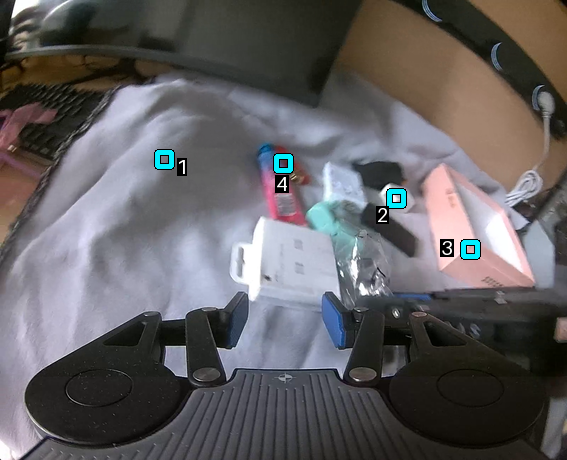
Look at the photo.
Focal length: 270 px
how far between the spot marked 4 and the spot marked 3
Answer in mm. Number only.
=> 257
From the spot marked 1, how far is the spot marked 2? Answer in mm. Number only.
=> 291
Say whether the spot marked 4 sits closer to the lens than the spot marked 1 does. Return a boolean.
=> False
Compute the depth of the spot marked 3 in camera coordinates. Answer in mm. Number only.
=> 274
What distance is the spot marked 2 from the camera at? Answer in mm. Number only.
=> 342
